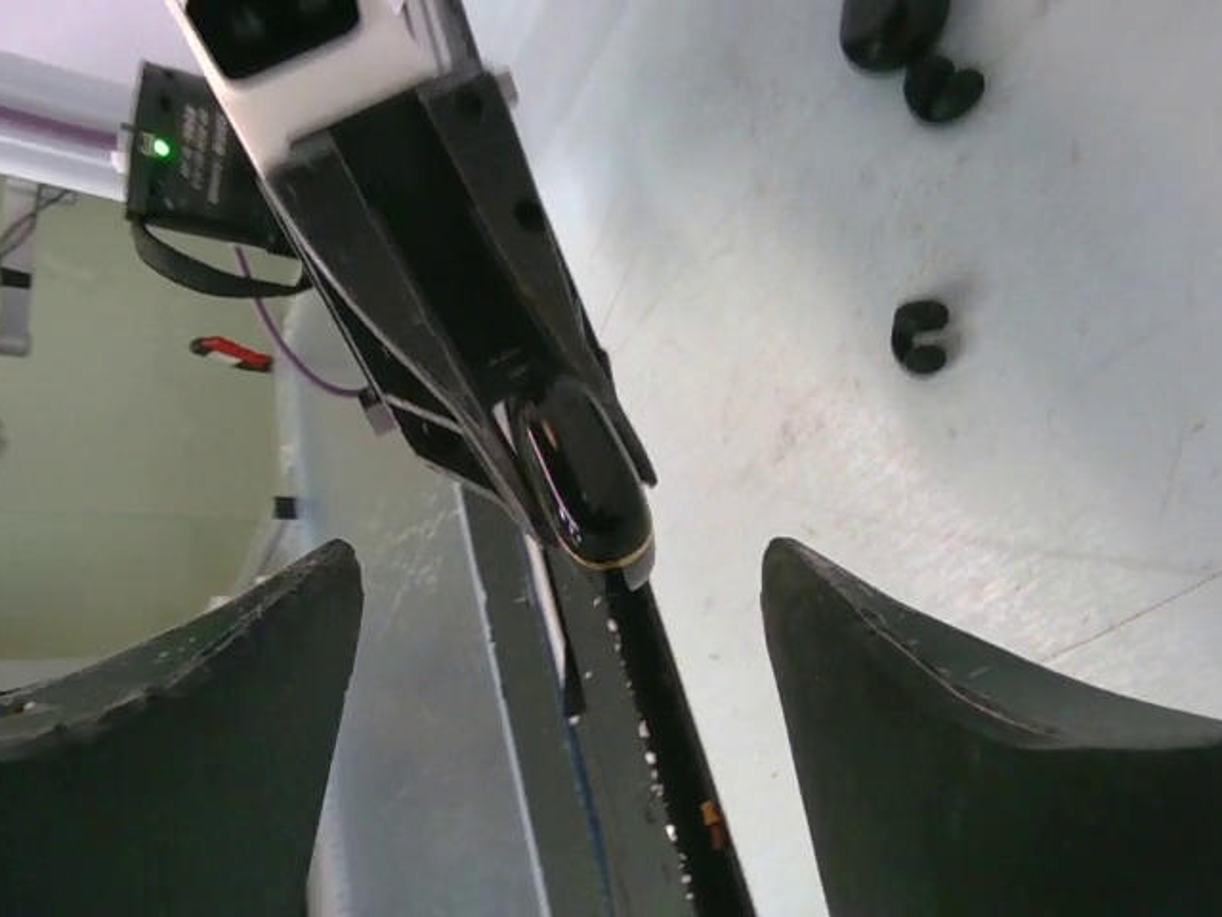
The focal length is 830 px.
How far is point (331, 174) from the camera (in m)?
0.22
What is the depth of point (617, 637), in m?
0.41
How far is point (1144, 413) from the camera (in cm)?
22.3
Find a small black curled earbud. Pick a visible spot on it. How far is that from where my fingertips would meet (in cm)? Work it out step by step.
Where the fingertips would meet: at (558, 558), depth ≈ 14.9 cm
Small black curled earbud: at (940, 86), depth ≈ 27.6 cm
Forward = object depth - fingertip depth = 27.6 - 14.9 = 12.7 cm
Right of the fingertips ≈ 12.9 cm
Down from the fingertips ≈ -14.4 cm
Total distance = √(forward² + right² + down²) = √(12.7² + 12.9² + (-14.4)²) = 23.1 cm
